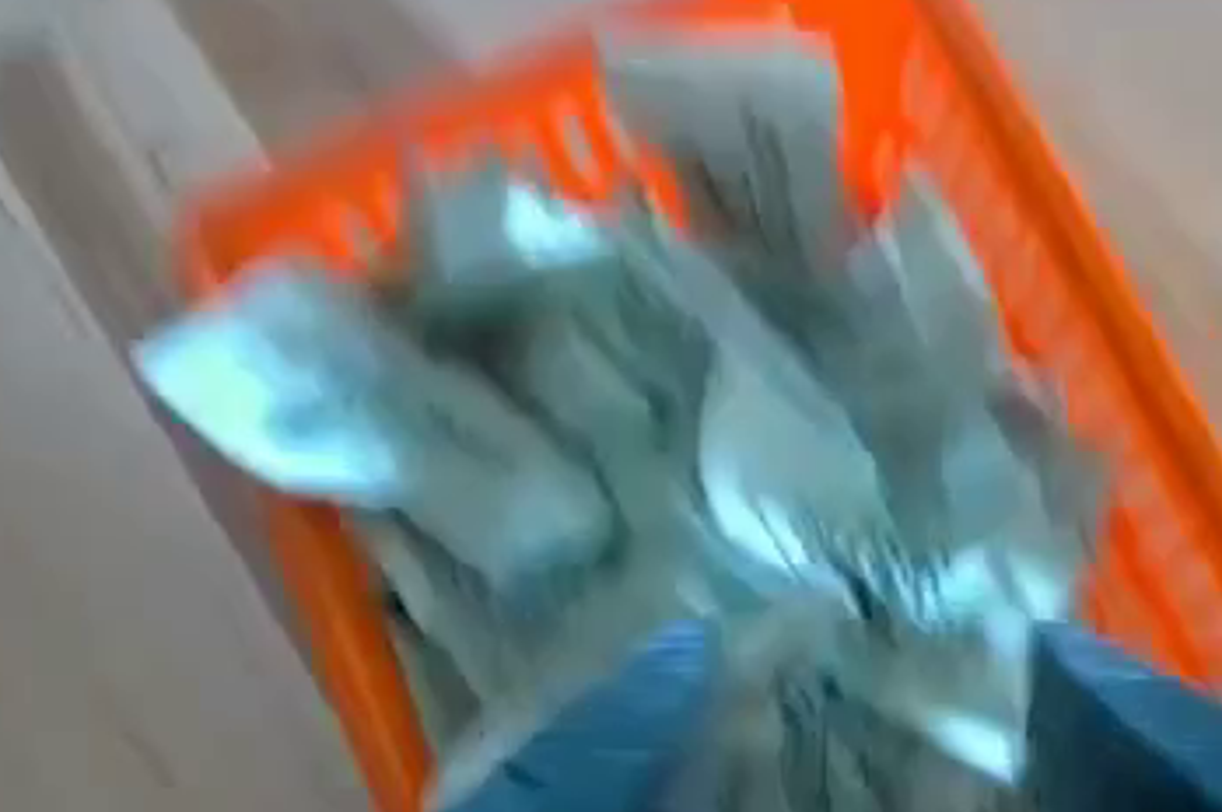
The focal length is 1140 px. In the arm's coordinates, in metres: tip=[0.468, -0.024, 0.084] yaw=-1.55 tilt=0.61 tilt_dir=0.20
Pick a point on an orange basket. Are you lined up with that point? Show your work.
Orange basket: pixel (1192, 586)
Where the gripper would land, going straight down: (892, 685)
Error right in the image ~ 0.040 m
Error up in the image ~ 0.014 m
Image right, in the arm's axes = (cos(yaw), sin(yaw)) = (cos(-1.55), sin(-1.55)) = (0.021, -1.000)
Image up, in the arm's axes = (-sin(yaw), cos(yaw)) = (1.000, 0.021)
Move = error right * image right + error up * image up = 0.040 * (0.021, -1.000) + 0.014 * (1.000, 0.021) = (0.015, -0.040) m
New position = tip + move = (0.468, -0.024) + (0.015, -0.040) = (0.483, -0.064) m
Length of the move = sqrt(0.015**2 + (-0.040)**2) = 0.043 m
Lined up (within 0.02 m)? 0.043 >= 0.02, so no
